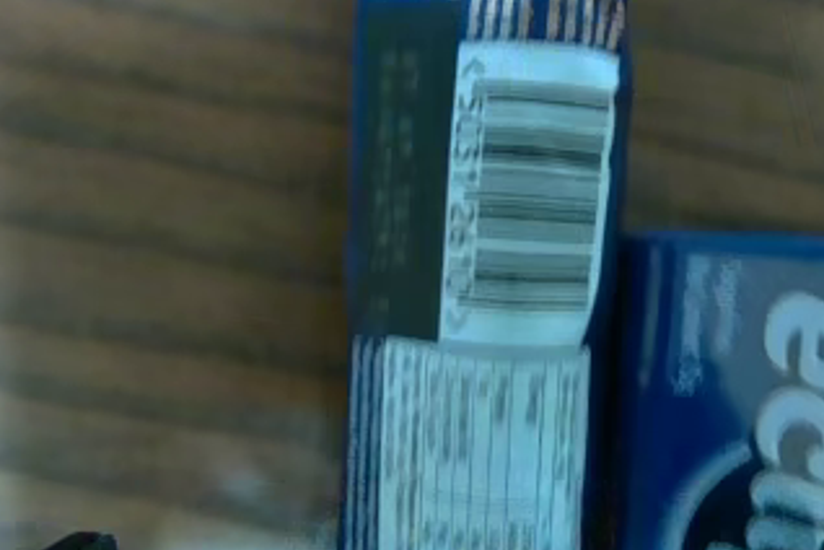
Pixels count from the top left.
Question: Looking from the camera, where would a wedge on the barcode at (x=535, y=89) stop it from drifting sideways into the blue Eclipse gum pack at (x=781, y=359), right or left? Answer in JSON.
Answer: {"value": "right"}

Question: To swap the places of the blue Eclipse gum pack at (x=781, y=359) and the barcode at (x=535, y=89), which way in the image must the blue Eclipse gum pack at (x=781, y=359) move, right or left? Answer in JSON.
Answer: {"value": "left"}

